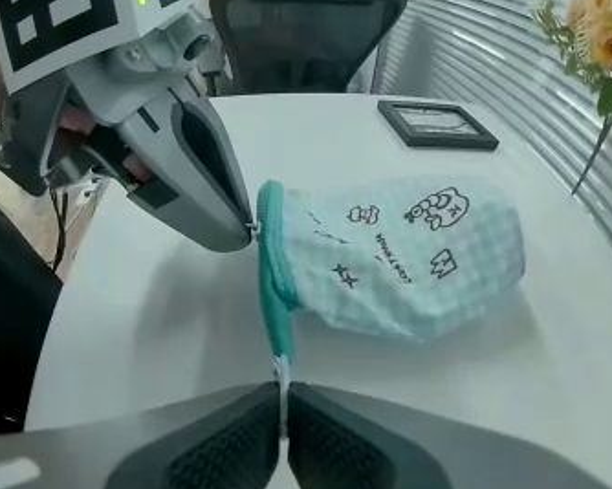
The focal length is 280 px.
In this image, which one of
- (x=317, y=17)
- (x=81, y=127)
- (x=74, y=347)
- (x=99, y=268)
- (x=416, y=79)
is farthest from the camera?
(x=416, y=79)

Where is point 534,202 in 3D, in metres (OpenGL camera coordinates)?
(0.294, 0.053, -0.306)

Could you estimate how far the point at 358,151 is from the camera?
0.340 meters

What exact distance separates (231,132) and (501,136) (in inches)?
17.46

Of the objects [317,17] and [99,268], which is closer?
[99,268]

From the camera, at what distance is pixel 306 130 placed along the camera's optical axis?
36.7cm

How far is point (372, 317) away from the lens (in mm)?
157

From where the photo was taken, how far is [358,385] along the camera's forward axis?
16.7 cm

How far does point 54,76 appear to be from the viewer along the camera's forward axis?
0.075m

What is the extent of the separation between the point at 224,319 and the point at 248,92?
90.8 cm

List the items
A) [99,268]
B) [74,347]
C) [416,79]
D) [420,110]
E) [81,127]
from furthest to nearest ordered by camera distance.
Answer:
[416,79] > [420,110] > [99,268] > [74,347] > [81,127]

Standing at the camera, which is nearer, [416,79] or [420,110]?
[420,110]

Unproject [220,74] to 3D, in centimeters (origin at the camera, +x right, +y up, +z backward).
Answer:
(-34.0, 70.2, -100.5)

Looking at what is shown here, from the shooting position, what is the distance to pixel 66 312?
0.581ft

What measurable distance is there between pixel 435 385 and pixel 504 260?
95 millimetres

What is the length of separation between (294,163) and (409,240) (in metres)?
0.184

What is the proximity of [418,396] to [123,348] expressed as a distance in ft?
0.666

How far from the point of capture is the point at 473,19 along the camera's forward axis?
478mm

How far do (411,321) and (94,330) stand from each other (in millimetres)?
220

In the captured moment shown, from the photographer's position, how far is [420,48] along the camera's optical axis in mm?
711

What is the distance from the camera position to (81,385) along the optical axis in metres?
0.145

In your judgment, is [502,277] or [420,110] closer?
[502,277]

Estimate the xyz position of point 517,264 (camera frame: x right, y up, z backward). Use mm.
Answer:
(146, -14, -169)
